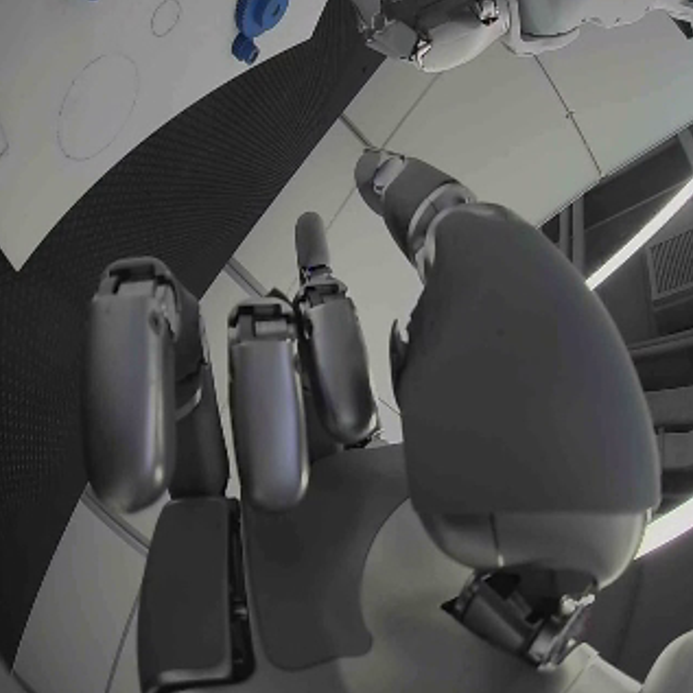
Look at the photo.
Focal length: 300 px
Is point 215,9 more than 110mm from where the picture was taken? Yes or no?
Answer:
yes
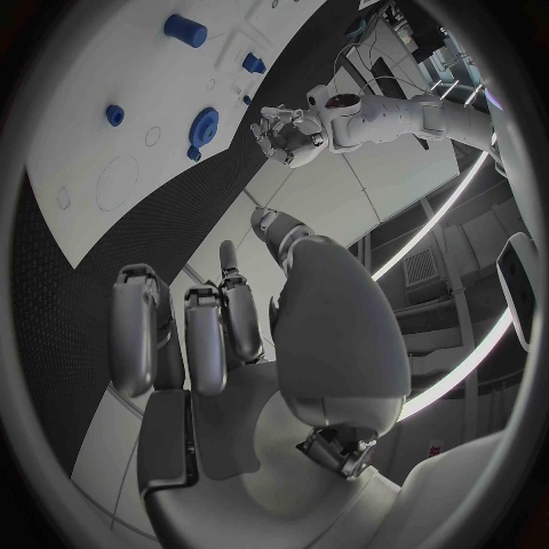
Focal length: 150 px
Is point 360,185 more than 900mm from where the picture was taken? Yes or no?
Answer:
yes
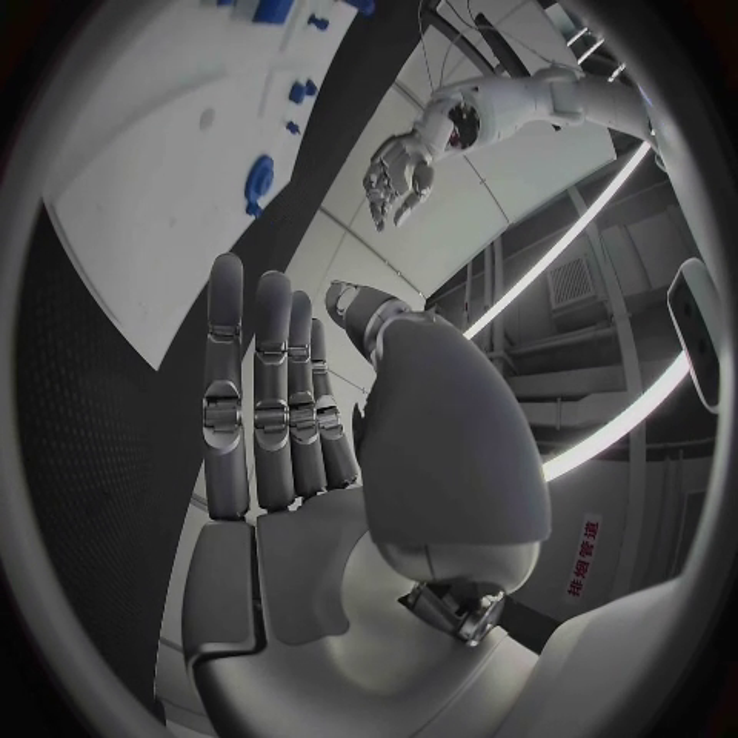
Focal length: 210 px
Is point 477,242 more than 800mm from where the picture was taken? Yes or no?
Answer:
yes
